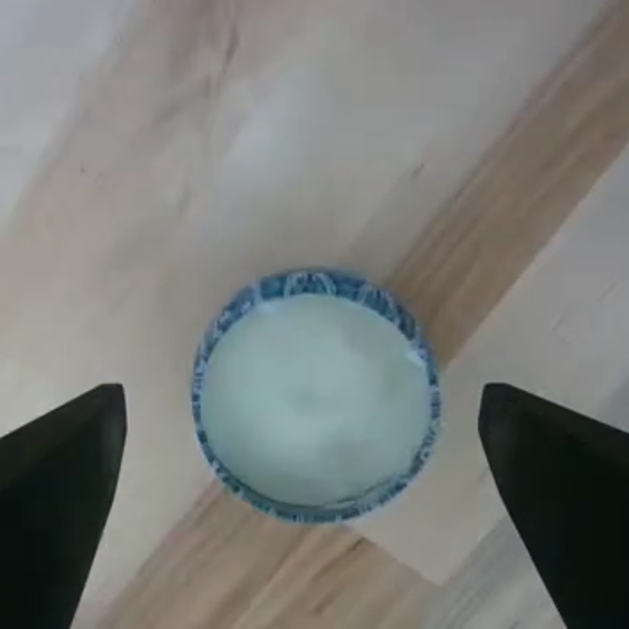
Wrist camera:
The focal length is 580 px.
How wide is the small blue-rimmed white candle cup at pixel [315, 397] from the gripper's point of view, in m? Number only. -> 0.06
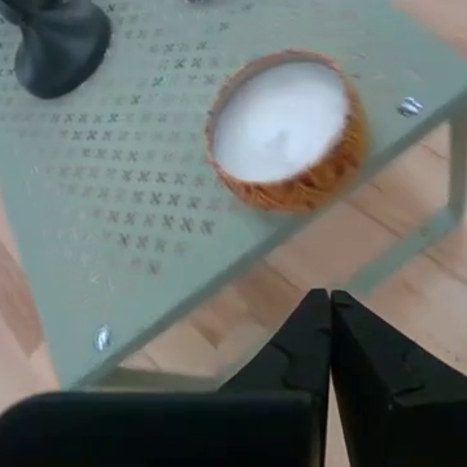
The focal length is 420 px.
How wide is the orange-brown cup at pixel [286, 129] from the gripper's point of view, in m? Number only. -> 0.07
